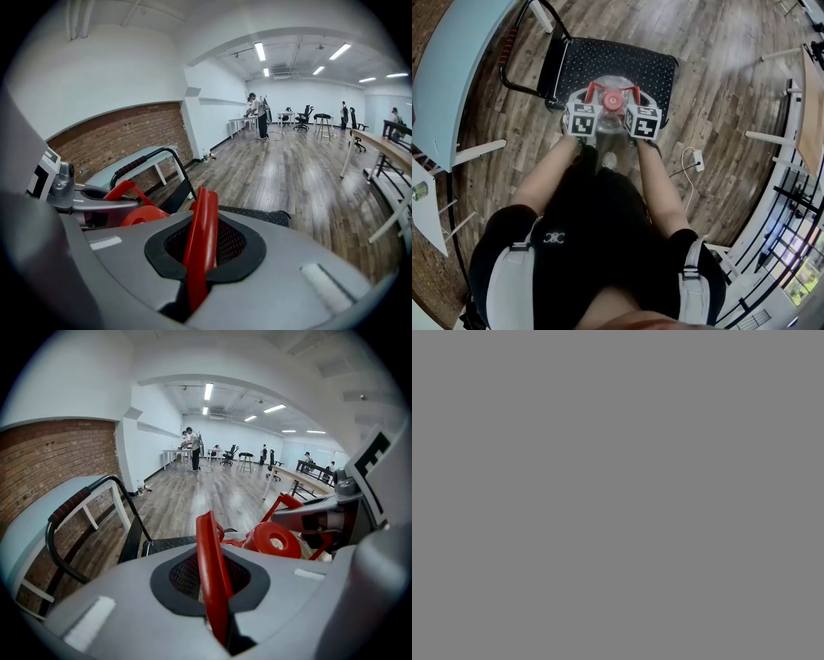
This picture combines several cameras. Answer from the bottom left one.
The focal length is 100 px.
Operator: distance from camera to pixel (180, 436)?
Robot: Its depth is about 507.5cm.
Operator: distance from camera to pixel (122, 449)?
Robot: Its depth is about 123.7cm.
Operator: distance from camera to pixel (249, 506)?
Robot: Its depth is about 164.9cm.
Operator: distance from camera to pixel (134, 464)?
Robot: Its depth is about 155.6cm.
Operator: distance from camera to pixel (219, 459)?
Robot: Its depth is about 630.8cm.
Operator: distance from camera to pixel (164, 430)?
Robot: Its depth is about 289.9cm.
